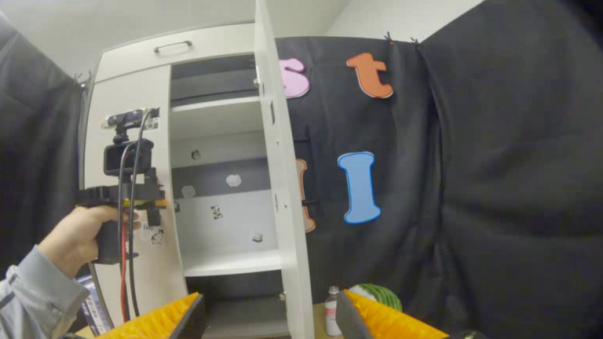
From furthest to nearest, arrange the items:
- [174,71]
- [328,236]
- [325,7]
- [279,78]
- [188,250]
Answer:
[325,7], [328,236], [188,250], [174,71], [279,78]

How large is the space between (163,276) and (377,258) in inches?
31.59

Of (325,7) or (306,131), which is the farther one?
(325,7)

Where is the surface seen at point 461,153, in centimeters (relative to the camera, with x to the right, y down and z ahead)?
(65.3, -9.0, 87.4)

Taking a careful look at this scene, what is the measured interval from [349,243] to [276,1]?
79.18 inches

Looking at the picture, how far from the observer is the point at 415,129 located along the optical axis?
0.968 metres

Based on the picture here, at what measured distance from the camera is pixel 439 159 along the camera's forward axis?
0.977m

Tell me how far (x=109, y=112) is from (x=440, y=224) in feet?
4.236

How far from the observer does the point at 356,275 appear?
92.7 centimetres

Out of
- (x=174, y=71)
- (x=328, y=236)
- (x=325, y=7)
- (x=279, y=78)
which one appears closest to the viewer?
(x=279, y=78)

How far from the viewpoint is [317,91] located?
979mm

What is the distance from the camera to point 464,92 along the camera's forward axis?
2.682ft

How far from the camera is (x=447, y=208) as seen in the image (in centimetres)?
95.7

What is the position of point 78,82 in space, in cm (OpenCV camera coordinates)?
(-108.0, -54.5, 80.8)

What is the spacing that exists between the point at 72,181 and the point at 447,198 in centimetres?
162.7

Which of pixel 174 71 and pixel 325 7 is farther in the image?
pixel 325 7

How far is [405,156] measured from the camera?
0.968 m

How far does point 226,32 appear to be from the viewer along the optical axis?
0.602m

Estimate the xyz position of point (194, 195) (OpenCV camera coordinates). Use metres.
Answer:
(-0.352, 0.092, 0.769)

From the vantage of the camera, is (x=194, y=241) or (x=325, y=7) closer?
(x=194, y=241)

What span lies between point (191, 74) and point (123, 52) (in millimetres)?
240

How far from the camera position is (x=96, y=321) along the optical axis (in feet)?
1.288

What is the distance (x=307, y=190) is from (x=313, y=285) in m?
0.432
